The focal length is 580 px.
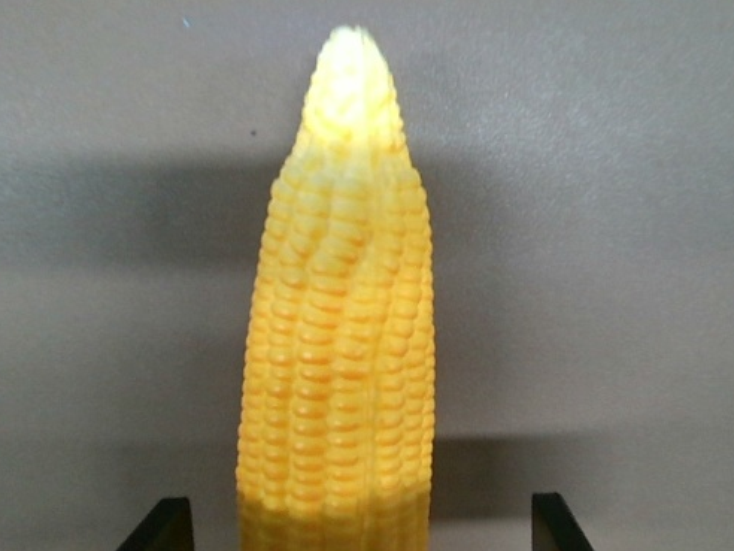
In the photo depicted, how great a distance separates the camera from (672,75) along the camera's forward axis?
15.1 cm

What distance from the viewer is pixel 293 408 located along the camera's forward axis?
13.0 centimetres

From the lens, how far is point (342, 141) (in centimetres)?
13.1

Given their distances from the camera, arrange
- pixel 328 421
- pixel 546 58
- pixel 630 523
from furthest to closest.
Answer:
pixel 630 523, pixel 546 58, pixel 328 421

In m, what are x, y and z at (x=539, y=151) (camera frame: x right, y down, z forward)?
(0.047, -0.034, 0.156)

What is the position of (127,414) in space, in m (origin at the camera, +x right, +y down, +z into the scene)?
(-0.072, 0.042, 0.176)

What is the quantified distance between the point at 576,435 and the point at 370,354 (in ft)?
0.266

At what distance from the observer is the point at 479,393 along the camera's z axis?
0.555 feet

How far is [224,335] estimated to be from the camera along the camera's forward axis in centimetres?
17.0

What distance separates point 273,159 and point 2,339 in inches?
3.81

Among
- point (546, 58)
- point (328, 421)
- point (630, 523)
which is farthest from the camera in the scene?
point (630, 523)

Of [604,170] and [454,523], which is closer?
[604,170]

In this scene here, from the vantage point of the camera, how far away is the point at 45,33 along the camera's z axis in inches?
6.22

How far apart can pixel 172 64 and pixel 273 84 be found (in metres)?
0.027

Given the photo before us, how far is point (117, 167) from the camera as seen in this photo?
16.3 centimetres

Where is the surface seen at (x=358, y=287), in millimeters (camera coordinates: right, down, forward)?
(-2, 3, 128)

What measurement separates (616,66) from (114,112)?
5.34 inches

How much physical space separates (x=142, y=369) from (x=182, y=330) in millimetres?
18

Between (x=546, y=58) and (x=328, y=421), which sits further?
(x=546, y=58)

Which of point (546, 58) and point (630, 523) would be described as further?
point (630, 523)

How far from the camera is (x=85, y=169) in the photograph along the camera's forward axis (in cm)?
16.4

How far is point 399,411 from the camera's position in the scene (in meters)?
0.133

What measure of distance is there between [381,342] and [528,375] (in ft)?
0.198
